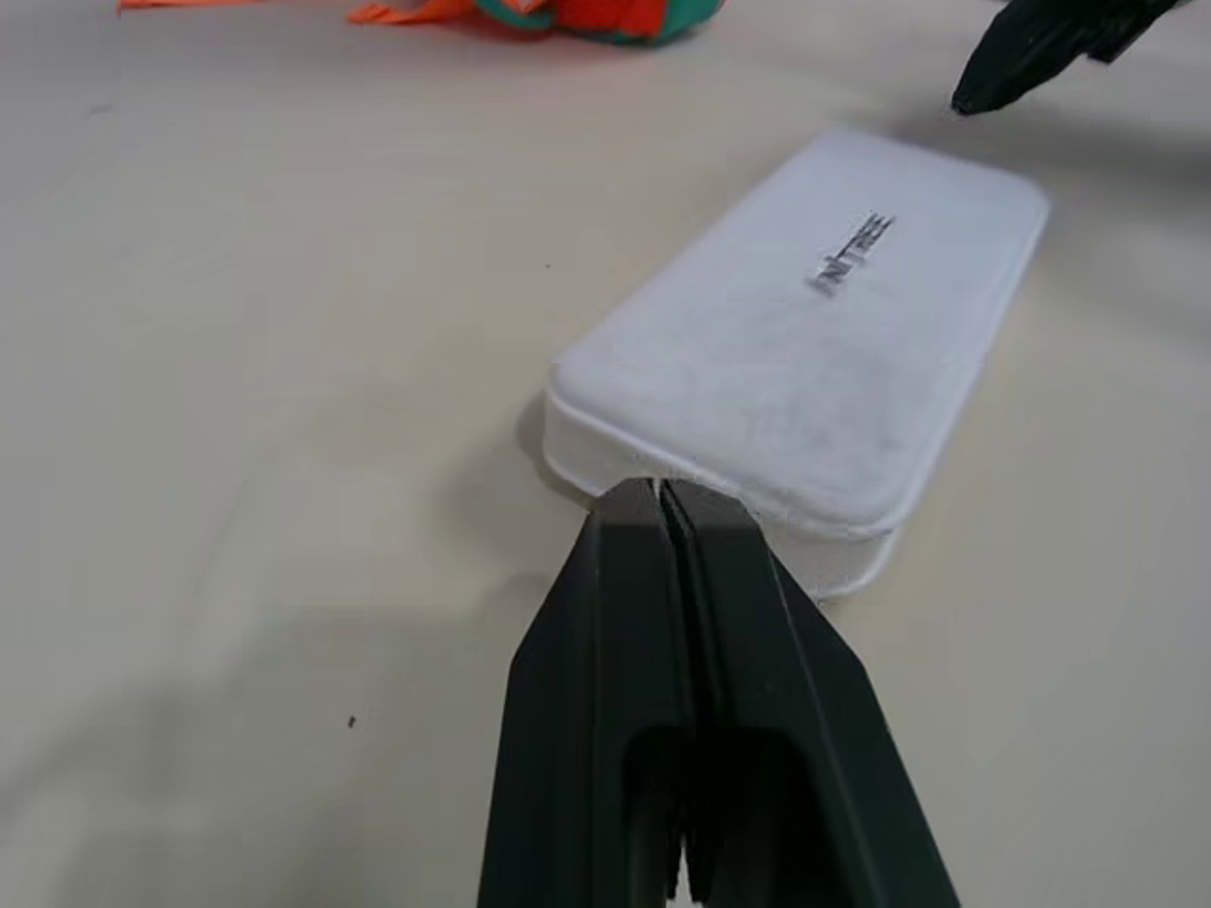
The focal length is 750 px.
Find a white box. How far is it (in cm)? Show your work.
Pixel: (791, 369)
Edges: (663, 271), (960, 406)
Apparent span = √((960 − 663)² + (406 − 271)²) = 326 px
Real span ≈ 6.8 cm
Distance = focal length × real span ÷ apparent span = 750 × 6.8 ÷ 326 = 15.6 cm
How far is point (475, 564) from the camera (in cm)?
14.4
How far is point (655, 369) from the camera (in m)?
0.140
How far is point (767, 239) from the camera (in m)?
0.180
